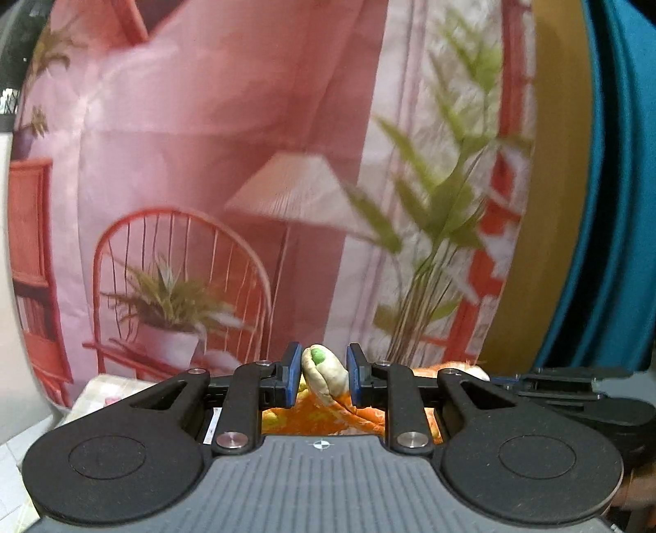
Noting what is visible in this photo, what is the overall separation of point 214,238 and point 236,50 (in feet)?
1.19

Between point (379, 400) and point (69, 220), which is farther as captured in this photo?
point (69, 220)

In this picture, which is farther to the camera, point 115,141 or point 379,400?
point 115,141

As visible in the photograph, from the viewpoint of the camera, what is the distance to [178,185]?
499mm

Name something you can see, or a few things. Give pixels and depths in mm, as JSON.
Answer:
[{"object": "yellow cushion", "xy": [550, 204], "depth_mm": 618}, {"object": "big pink printed cushion", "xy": [230, 156], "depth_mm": 495}, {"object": "cloth", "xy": [322, 375], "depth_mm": 134}]

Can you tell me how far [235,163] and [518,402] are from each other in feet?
1.75

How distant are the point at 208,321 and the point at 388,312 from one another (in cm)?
36.7

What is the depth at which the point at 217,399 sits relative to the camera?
0.296 ft

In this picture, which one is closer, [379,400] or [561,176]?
[379,400]

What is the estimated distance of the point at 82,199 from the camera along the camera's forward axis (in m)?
0.48

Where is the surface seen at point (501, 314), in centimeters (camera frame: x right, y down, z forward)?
(46.6, 10.6, 68.0)

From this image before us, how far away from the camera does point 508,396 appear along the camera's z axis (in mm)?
72

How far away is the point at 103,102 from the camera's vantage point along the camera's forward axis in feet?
1.39

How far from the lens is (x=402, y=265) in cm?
58.8

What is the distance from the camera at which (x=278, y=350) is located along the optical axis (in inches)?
24.22

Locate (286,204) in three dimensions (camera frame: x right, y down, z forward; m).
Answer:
(-0.061, -0.122, 0.531)

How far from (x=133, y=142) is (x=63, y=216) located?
0.24m

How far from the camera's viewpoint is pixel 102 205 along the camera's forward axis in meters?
0.49
